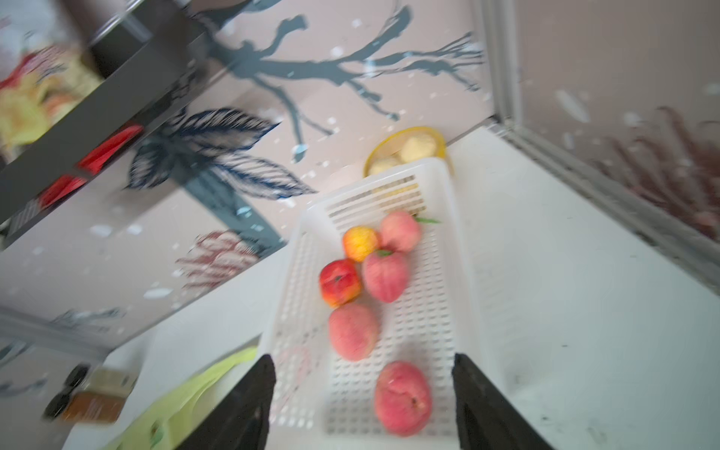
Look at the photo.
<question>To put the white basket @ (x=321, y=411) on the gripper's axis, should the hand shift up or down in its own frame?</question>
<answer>Down.</answer>
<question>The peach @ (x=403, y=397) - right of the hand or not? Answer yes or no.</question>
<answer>Yes.</answer>
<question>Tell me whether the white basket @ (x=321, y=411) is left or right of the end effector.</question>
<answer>Left.</answer>
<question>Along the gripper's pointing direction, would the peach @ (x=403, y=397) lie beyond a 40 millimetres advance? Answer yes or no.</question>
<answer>Yes.</answer>
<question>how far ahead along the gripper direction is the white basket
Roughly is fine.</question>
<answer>132 millimetres.</answer>
